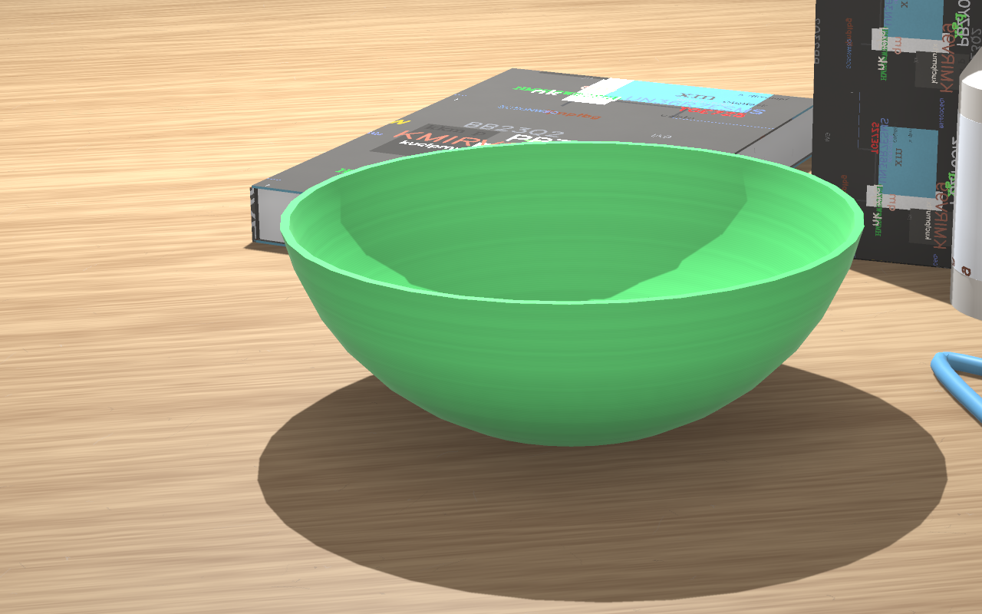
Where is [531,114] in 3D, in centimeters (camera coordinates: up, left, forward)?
(8.7, -1.8, 114.5)

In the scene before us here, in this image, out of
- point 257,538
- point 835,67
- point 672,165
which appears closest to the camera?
point 257,538

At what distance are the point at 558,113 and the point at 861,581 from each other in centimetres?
46.5

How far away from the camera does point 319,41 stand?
4.638ft

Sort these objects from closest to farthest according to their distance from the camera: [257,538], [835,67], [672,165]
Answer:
1. [257,538]
2. [672,165]
3. [835,67]

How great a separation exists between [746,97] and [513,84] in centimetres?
11.3

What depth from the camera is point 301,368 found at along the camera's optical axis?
89.7 cm

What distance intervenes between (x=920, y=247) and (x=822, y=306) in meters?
0.204

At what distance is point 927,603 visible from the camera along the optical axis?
704 mm

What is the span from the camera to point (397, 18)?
1.472 meters

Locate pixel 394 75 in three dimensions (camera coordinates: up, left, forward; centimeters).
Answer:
(12.1, 5.1, 133.2)

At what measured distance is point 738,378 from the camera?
0.795m

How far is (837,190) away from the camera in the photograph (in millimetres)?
864

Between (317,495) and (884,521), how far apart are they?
173mm

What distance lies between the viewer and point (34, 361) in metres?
0.909

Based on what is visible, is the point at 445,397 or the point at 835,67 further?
the point at 835,67

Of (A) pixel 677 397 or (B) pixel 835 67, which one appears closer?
(A) pixel 677 397

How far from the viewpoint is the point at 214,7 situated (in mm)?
1510

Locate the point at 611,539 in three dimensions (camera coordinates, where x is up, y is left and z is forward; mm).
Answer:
(-69, -36, 750)

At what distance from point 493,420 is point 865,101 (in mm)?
267

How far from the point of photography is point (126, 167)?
3.812 ft

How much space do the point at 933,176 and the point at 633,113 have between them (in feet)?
0.638
